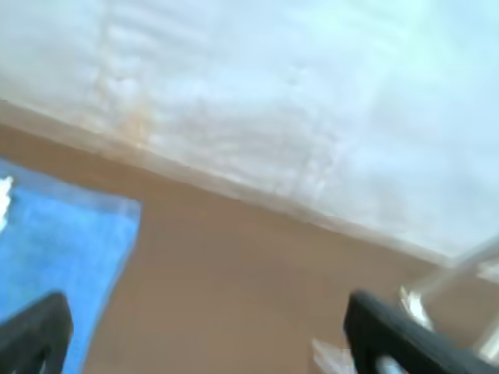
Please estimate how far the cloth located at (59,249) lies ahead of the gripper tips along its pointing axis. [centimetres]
24.4cm

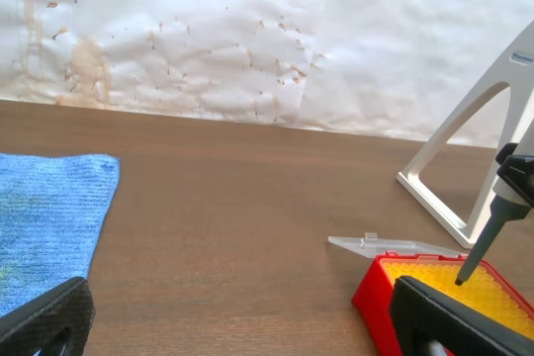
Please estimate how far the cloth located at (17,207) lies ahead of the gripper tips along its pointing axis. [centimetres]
20.0cm

